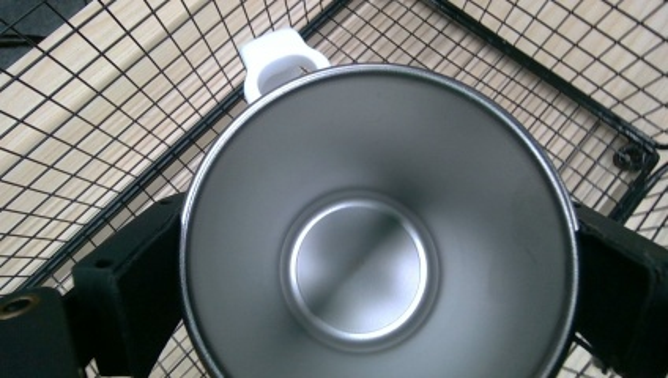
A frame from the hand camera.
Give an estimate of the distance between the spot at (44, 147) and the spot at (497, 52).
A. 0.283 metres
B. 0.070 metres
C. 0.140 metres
A
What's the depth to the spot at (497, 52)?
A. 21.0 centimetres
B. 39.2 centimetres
A
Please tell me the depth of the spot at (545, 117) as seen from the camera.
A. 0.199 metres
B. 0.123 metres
A
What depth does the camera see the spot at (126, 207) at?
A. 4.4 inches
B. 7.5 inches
B
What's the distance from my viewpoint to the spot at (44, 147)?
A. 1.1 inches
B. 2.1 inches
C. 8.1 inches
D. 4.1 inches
C
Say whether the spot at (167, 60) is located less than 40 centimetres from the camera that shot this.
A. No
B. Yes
B
